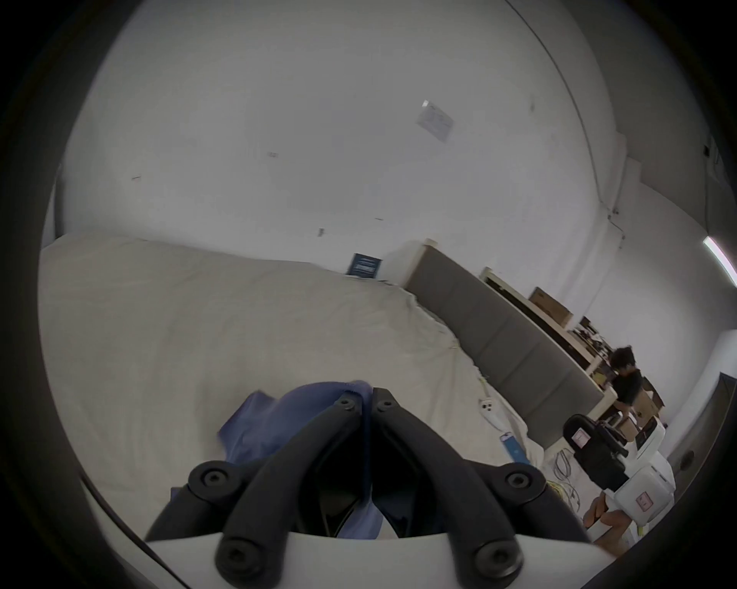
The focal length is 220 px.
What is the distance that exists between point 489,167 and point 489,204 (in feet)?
0.90

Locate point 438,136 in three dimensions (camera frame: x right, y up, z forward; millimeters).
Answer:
(371, 855, 932)

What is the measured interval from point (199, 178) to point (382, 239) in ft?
3.17

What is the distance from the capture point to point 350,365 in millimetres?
585

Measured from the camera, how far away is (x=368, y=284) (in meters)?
1.12

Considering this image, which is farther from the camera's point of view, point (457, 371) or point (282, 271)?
point (282, 271)

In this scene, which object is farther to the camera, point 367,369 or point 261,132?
point 261,132

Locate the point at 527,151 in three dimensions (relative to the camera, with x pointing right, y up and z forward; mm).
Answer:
(1248, 1134, 1162)

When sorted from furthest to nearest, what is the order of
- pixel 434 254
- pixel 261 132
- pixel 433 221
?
1. pixel 433 221
2. pixel 434 254
3. pixel 261 132

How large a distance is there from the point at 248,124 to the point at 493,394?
141.9cm

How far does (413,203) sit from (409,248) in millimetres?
276

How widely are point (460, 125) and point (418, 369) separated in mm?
1294

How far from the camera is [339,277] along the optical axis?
3.479ft

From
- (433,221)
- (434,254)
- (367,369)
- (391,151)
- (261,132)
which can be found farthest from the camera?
(433,221)

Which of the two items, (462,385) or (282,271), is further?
(282,271)

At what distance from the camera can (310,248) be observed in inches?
41.14

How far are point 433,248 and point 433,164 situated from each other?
475mm

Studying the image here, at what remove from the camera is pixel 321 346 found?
601 millimetres

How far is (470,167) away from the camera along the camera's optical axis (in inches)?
43.47

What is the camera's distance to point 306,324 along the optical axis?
2.152ft

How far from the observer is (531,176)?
1319mm

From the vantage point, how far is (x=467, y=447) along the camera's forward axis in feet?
1.53

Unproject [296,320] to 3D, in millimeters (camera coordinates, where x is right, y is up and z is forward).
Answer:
(-227, -78, 652)
